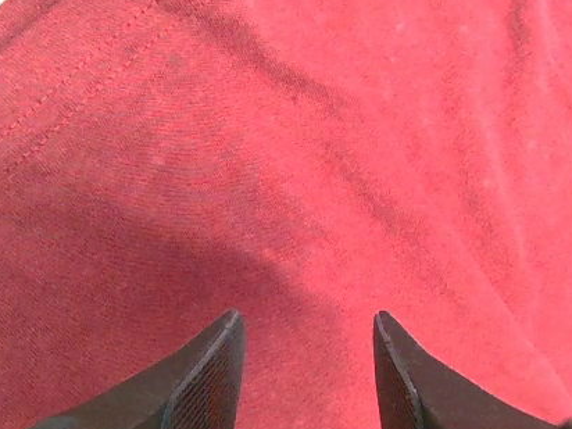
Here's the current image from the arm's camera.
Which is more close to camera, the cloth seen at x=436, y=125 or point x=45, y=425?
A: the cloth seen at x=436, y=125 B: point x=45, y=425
B
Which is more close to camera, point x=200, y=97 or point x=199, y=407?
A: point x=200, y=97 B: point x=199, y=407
B
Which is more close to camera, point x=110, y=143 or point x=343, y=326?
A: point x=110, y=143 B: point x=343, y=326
A
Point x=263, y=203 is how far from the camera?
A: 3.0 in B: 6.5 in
B
